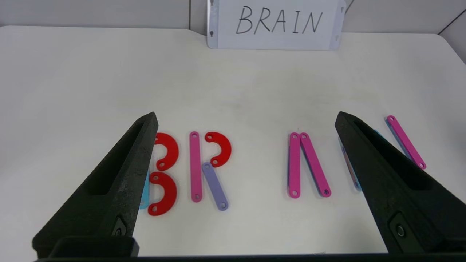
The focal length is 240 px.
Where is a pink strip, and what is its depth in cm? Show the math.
Position in the image: (392, 120)
Endpoints: (388, 116), (423, 169)
Apparent span = sqrt((423 - 388)^2 + (169 - 116)^2) = 64 px
Actual span ≈ 12.9 cm
Depth = focal length * actual span / apparent span = 240 * 12.9 / 64 = 48.4 cm
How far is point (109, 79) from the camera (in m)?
0.47
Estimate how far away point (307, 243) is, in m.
0.38
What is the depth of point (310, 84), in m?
0.55
